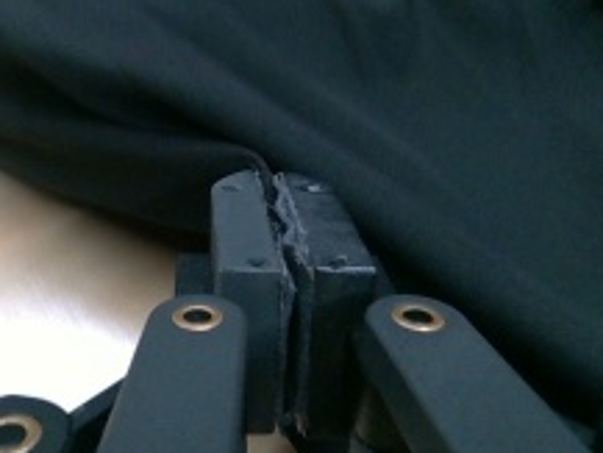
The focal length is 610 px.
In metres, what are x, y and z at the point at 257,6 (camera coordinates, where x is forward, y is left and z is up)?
(0.170, 0.013, 0.062)

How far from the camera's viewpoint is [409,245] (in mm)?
122

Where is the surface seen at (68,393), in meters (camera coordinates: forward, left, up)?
(0.127, 0.051, -0.037)

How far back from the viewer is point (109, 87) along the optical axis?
0.118m

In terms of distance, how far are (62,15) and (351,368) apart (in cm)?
10.1

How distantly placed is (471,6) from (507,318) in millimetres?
114

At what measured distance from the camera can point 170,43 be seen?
14.0 cm

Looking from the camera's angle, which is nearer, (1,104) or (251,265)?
(251,265)

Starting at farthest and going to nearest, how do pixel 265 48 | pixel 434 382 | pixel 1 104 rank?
pixel 265 48 → pixel 1 104 → pixel 434 382

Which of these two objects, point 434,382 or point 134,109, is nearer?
point 434,382

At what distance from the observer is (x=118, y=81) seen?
0.386 feet

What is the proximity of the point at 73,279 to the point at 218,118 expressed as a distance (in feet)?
0.178

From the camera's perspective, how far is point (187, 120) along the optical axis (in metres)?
0.123

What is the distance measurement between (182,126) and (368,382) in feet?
0.229

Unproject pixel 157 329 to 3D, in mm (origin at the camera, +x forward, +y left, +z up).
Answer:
(68, 17, -12)

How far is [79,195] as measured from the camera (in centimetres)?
14.3

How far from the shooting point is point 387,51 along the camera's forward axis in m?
0.181

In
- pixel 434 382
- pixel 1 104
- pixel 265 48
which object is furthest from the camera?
pixel 265 48

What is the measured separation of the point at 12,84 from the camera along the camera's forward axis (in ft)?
0.393

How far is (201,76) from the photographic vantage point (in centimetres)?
13.0

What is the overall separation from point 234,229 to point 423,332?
0.031m

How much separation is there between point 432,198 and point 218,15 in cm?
7.4

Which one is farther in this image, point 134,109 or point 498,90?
point 498,90
